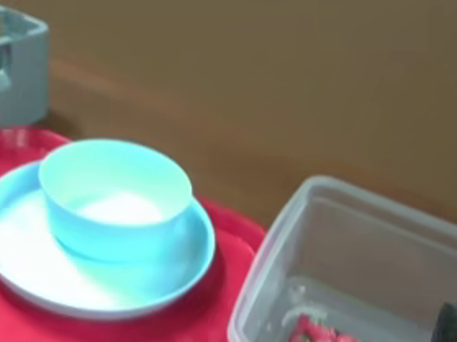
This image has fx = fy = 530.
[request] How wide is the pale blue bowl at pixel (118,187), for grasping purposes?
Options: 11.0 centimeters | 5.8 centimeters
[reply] 11.0 centimeters
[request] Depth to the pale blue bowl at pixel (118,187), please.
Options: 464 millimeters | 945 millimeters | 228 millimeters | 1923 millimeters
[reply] 464 millimeters
